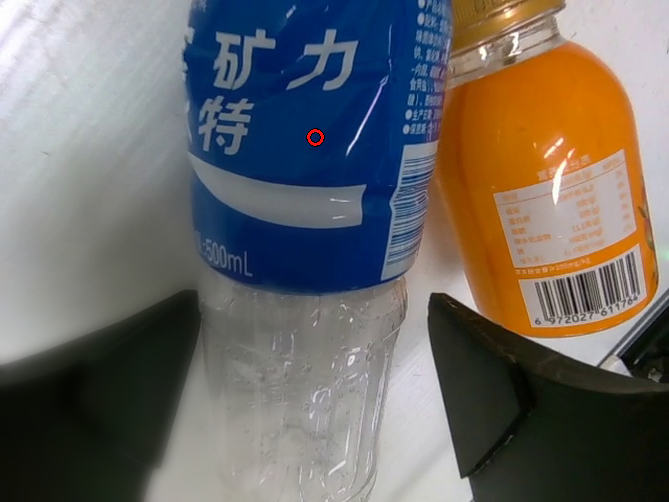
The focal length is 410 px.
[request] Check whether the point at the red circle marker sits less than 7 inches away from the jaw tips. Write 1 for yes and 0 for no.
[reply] 1
